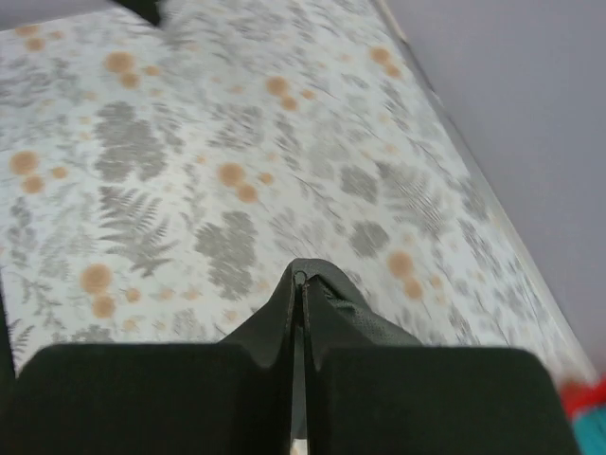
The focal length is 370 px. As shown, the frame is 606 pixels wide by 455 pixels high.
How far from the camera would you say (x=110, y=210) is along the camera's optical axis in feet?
1.753

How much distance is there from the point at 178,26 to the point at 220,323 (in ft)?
1.712

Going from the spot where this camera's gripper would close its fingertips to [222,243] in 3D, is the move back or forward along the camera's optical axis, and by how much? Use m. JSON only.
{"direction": "forward", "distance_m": 0.385}

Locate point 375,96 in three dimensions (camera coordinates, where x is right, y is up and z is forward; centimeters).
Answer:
(12.5, 23.4, 64.2)

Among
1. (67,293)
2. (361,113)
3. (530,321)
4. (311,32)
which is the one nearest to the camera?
(67,293)

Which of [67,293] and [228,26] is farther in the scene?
[228,26]

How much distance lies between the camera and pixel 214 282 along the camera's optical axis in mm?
516

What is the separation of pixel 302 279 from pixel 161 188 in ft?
1.563

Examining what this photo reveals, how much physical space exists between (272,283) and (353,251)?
0.128 metres

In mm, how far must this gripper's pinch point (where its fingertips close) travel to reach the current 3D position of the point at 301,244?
395

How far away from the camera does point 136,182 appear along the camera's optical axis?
552 millimetres

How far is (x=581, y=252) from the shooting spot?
0.494 m

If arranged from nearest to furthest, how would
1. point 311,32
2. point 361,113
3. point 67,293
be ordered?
point 67,293 → point 361,113 → point 311,32

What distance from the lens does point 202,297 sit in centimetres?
50.8

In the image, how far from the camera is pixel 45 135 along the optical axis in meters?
0.563

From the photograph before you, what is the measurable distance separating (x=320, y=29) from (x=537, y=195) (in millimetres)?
466

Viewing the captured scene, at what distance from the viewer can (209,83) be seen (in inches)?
24.36

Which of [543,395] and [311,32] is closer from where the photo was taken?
[543,395]

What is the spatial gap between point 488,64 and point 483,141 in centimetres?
11.6

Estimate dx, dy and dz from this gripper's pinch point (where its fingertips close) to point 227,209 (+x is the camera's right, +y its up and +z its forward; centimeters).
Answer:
(-11.0, 5.1, 40.2)

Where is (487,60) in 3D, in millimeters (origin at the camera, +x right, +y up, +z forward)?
(271, 252, 542)

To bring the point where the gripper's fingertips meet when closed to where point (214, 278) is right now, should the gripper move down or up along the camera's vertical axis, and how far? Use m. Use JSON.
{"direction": "down", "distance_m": 0.045}

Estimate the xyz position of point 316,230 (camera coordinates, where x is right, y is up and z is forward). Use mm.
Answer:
(20, 1, 553)

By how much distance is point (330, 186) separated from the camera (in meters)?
0.579

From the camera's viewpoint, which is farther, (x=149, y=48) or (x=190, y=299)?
(x=149, y=48)

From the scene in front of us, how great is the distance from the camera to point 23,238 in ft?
1.674

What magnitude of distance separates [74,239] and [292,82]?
418mm
